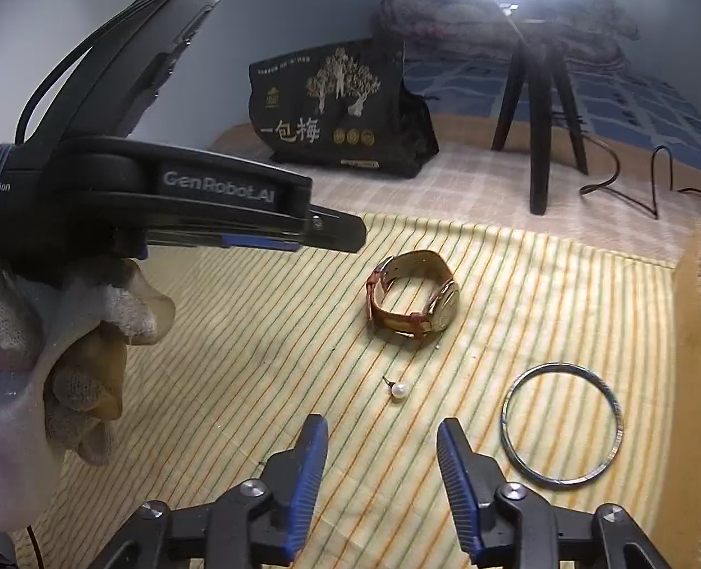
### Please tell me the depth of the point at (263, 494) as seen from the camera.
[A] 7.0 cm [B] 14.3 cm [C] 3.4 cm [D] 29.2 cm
[A] 7.0 cm

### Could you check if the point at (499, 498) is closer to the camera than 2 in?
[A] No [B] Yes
[A] No

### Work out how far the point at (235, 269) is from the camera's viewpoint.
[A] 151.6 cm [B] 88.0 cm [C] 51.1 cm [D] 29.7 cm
[D] 29.7 cm

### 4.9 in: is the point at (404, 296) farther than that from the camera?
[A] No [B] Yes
[B] Yes

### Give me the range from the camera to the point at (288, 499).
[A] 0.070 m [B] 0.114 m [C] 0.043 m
[A] 0.070 m

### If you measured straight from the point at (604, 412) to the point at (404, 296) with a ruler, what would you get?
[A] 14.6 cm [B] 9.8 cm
[A] 14.6 cm

